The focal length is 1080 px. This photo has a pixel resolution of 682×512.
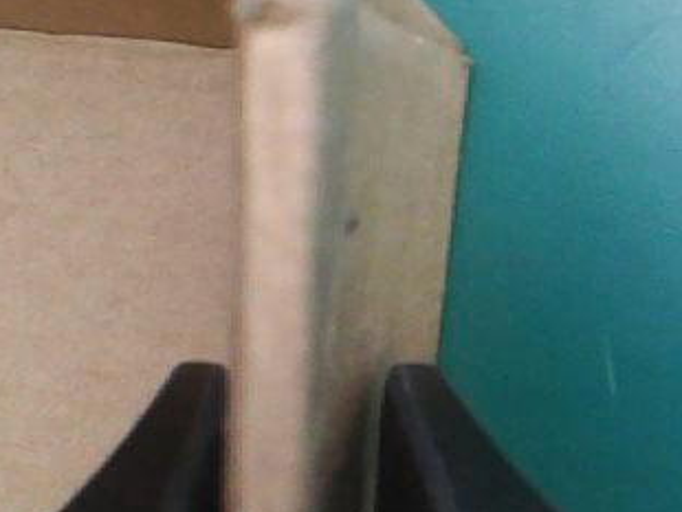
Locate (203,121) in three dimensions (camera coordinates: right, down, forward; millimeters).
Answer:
(-19, -19, 152)

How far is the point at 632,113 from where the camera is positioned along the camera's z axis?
0.144 metres

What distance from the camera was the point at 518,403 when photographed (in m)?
0.153

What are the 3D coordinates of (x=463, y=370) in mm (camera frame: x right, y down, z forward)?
(17, 16, 156)

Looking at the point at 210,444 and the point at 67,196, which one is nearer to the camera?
the point at 210,444

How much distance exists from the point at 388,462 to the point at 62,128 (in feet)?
0.252

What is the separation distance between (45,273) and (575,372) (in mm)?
78

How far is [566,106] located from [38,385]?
8.8cm

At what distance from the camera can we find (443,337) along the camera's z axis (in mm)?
156

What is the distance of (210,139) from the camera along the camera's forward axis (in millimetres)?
152

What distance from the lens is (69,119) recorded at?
0.158 metres

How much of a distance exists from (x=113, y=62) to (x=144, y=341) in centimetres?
4.1

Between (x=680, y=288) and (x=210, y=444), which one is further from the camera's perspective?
(x=680, y=288)

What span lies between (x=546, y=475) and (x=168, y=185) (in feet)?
0.216

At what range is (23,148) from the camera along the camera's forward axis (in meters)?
0.161

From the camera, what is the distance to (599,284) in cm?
14.8

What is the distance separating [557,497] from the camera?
153 mm

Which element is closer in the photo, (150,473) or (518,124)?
(150,473)

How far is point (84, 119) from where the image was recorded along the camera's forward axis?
158mm

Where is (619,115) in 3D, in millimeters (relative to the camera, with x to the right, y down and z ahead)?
(37, -19, 145)
